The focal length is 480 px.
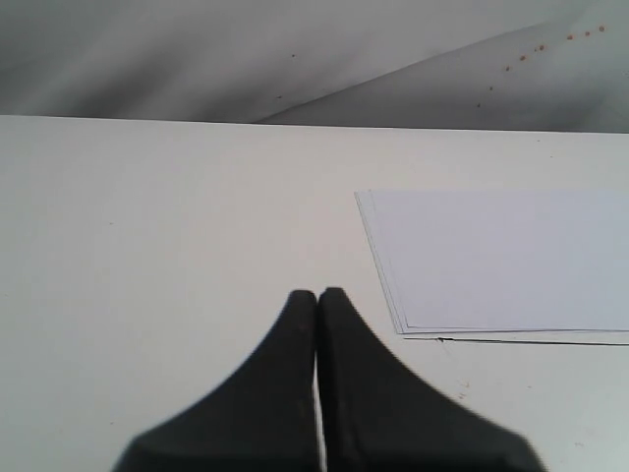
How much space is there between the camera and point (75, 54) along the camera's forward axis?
0.697 metres

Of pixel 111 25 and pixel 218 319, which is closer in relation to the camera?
pixel 218 319

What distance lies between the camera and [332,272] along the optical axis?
1.395 ft

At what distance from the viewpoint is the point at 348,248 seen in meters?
0.455

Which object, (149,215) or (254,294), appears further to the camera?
(149,215)

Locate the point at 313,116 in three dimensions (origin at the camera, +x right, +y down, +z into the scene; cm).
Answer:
(0.1, -15.8, 78.3)

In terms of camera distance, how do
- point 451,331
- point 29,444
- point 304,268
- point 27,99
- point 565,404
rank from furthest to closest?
point 27,99, point 304,268, point 451,331, point 565,404, point 29,444

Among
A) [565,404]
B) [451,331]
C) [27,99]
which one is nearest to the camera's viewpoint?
[565,404]

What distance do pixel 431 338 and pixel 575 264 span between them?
18.1cm

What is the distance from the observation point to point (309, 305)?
10.6cm

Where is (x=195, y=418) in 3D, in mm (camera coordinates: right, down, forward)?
(-15, 26, 63)

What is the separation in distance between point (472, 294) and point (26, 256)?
0.383m

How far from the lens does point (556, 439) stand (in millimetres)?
307

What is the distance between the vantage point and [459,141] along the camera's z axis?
2.199 ft

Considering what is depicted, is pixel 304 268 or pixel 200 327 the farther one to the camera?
pixel 304 268

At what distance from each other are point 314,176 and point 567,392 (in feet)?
1.087

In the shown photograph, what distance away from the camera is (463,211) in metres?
0.519

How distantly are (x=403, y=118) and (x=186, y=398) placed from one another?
0.595 m

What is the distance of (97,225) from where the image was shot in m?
0.462

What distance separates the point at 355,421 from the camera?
0.062m

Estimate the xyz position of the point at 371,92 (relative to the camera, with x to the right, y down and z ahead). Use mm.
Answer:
(93, -191, 762)

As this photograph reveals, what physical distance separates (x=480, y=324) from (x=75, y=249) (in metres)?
0.350

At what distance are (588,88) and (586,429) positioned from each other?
2.047 ft
